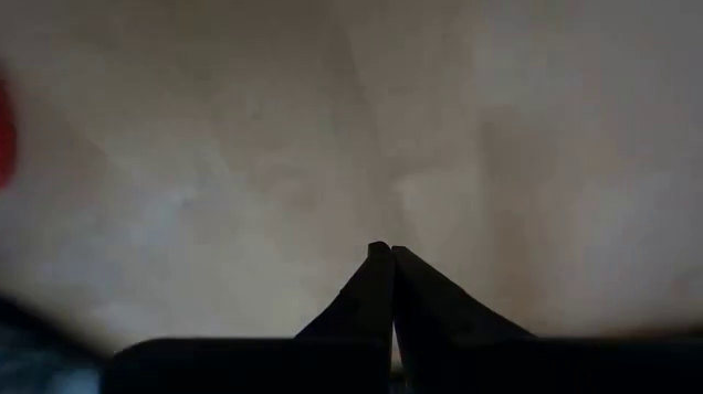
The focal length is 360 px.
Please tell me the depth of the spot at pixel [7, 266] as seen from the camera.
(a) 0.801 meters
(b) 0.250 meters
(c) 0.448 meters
b

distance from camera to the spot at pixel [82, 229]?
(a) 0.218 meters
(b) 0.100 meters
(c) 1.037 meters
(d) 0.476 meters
a

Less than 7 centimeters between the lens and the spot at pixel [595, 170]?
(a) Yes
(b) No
b

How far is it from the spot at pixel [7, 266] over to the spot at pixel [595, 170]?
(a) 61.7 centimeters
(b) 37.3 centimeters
b

